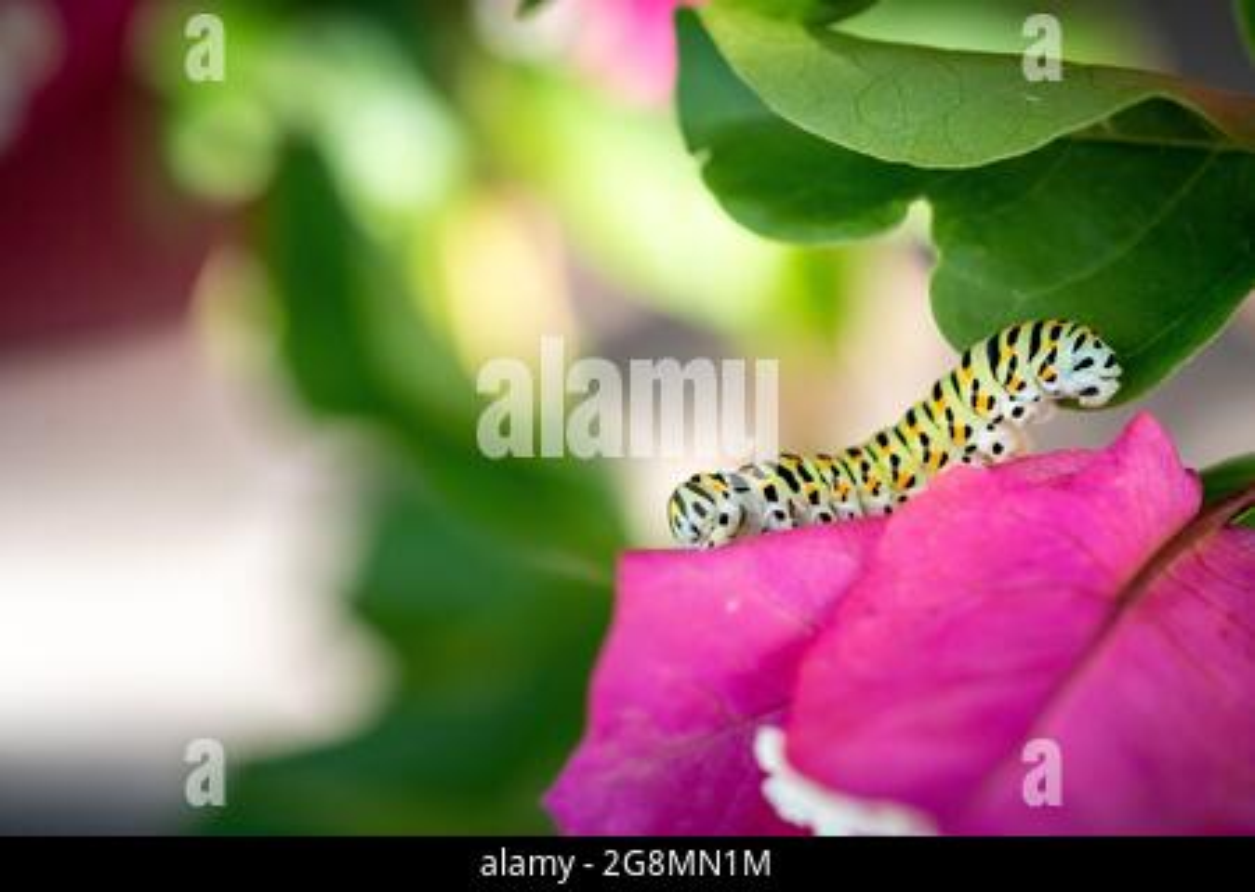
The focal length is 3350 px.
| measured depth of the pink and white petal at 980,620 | 23 centimetres |
